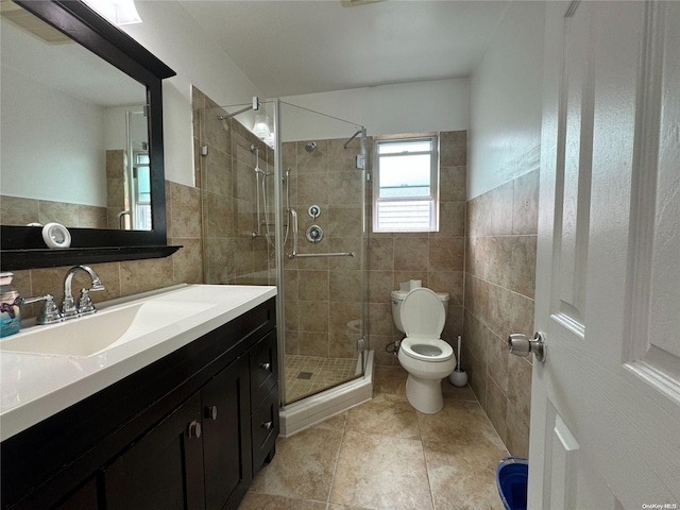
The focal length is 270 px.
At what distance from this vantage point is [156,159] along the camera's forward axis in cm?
131

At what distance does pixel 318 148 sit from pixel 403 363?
188 centimetres

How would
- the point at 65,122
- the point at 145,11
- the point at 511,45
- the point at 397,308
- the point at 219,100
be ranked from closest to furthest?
the point at 65,122 < the point at 145,11 < the point at 511,45 < the point at 219,100 < the point at 397,308

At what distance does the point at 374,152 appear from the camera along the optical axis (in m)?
2.50

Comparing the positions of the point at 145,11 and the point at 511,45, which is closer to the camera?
the point at 145,11

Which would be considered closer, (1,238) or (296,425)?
(1,238)

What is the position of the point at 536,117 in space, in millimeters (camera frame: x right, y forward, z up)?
(927, 1264, 650)

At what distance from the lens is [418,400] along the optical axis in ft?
6.18

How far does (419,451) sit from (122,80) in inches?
92.6

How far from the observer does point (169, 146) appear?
4.67 ft

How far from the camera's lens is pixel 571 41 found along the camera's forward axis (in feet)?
1.75

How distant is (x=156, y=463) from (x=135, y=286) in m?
0.80

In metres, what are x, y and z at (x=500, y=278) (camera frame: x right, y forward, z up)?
(0.97, 1.61, -0.14)

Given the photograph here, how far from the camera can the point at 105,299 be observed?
1.10m

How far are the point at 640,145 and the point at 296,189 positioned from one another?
2025 mm

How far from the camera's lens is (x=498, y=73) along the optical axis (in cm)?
166

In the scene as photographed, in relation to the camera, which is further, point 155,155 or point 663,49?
point 155,155

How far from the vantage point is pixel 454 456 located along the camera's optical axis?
148cm

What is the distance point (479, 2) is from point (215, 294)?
214cm

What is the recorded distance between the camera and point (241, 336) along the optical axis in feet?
3.63

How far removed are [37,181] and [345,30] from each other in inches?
70.0

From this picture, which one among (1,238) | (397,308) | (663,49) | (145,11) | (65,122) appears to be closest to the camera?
(663,49)

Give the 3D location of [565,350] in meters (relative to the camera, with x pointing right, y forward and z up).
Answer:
(0.44, 0.52, -0.19)
